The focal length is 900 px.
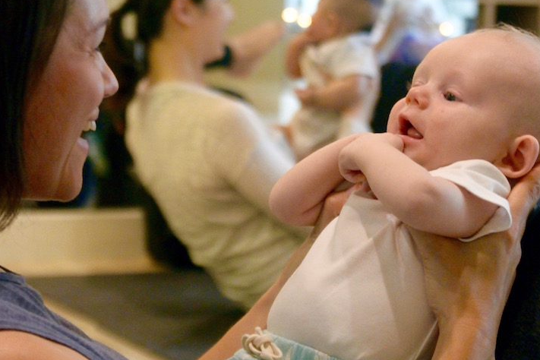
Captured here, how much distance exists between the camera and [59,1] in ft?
2.44

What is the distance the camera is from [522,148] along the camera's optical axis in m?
1.03

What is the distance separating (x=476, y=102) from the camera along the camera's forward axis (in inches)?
40.8

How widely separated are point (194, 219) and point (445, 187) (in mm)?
1792

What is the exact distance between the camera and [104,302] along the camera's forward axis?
10.3 feet

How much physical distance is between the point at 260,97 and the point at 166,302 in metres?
1.08

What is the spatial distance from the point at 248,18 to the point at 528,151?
3.09 metres

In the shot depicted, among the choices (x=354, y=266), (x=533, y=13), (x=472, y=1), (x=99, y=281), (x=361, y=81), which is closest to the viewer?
(x=354, y=266)

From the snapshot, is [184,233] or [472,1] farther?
[472,1]

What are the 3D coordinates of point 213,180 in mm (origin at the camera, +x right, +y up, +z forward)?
(-159, -1, 2524)

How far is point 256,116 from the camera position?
257 centimetres

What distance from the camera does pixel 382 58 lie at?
105 inches

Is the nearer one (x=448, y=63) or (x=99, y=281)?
(x=448, y=63)

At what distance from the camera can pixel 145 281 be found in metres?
3.40

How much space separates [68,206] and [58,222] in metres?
0.21

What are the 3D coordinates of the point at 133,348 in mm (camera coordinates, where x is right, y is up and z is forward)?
(-410, -504, 2682)

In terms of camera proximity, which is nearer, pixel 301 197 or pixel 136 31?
pixel 301 197

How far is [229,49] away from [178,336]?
1.27 m

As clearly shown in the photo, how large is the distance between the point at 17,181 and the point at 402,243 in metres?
0.45

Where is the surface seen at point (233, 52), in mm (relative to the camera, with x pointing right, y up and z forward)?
(-146, 509, 3570)

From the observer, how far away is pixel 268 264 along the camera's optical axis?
2.54 m

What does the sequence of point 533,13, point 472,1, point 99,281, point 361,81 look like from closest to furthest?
point 361,81, point 99,281, point 472,1, point 533,13

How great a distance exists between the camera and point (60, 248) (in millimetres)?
3467
